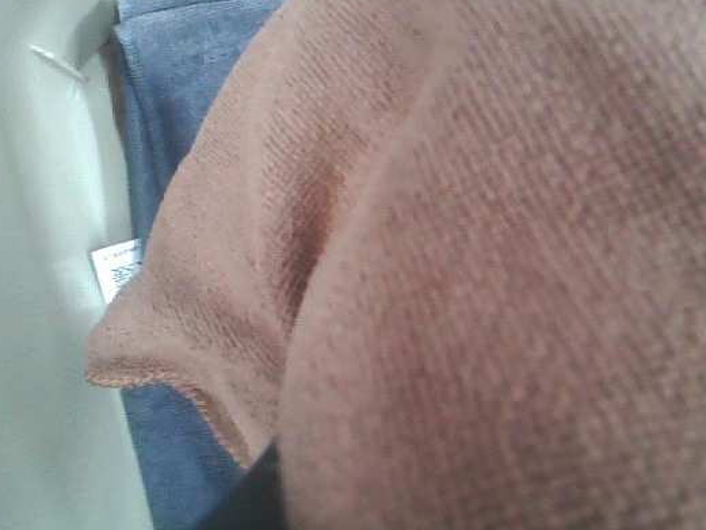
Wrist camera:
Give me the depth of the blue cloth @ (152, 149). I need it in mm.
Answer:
303
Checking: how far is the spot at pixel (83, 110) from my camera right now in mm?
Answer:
317
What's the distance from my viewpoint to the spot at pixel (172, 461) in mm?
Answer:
306
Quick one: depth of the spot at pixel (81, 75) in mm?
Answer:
313
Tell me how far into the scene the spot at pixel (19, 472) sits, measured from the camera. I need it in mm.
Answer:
315
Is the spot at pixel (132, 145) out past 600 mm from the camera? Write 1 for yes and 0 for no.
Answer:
0
